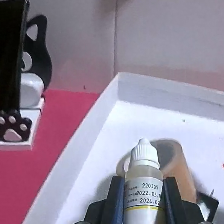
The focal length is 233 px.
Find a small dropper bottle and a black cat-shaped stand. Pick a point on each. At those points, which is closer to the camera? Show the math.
Small dropper bottle: pixel (144, 188), depth ≈ 10.7 cm
Black cat-shaped stand: pixel (15, 126), depth ≈ 21.5 cm
Comparison: 10.7 < 21.5
Answer: small dropper bottle
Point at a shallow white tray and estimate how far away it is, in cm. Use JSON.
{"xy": [107, 98], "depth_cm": 28.1}
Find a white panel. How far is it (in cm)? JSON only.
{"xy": [220, 15], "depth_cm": 26.6}
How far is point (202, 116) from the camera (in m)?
0.315
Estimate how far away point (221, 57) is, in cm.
30.3
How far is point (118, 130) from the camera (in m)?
0.277
